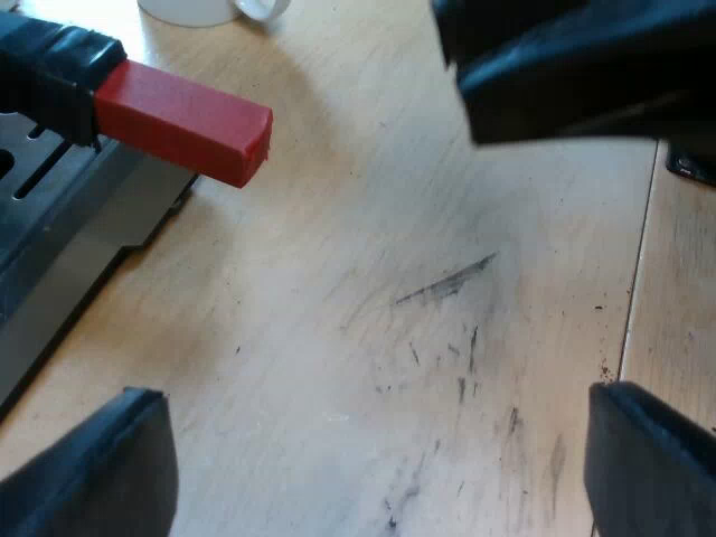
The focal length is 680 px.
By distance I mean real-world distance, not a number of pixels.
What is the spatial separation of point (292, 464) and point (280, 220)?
13.8 cm

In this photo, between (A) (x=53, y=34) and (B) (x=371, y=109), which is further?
(B) (x=371, y=109)

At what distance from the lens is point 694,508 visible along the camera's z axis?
8.8 centimetres

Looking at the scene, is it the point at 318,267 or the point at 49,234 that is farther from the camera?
the point at 318,267

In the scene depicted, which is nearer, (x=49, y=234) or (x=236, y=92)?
(x=49, y=234)

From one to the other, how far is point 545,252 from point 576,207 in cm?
4.4

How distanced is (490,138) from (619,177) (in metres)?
0.271

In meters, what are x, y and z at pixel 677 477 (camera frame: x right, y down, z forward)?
(0.042, 0.026, 0.092)

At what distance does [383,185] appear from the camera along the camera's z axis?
39.5 cm

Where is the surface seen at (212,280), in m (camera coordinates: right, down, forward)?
(-0.078, -0.003, 0.341)

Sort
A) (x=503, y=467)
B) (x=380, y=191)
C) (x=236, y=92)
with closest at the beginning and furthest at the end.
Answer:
(x=503, y=467), (x=380, y=191), (x=236, y=92)

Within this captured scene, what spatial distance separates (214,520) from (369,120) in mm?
258

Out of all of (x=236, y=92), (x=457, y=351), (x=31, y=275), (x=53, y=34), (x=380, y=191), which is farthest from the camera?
(x=236, y=92)

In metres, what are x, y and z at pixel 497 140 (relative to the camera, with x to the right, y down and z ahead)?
(0.035, -0.039, 0.183)

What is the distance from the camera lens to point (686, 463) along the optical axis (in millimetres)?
90

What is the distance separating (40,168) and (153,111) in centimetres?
13.6

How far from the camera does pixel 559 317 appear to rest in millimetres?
354

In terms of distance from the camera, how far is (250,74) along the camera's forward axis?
43.8cm

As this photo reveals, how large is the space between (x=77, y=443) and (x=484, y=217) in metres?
0.321

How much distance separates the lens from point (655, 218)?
1.327 feet

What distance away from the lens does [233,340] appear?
322mm

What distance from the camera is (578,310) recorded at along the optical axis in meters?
0.358

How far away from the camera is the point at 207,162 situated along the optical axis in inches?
7.66
